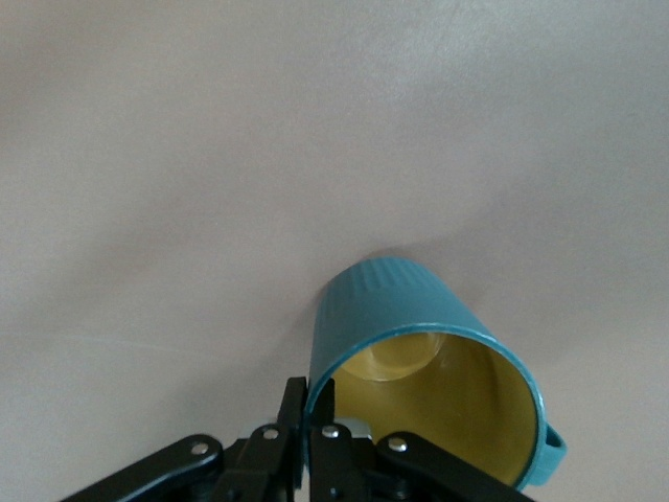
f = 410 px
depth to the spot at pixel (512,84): 20.8 cm
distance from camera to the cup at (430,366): 21.6 cm
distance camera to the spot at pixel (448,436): 17.3 cm
